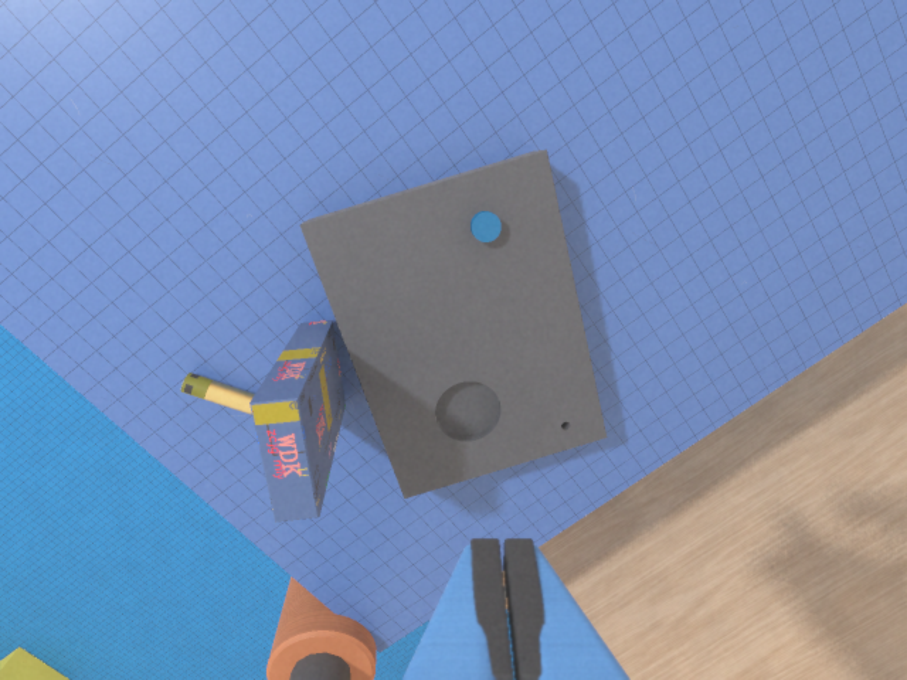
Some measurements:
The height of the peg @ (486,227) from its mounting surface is 8 mm.
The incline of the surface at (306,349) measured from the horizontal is 90°.
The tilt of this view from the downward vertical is 19°.
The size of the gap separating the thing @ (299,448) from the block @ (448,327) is 9 mm.
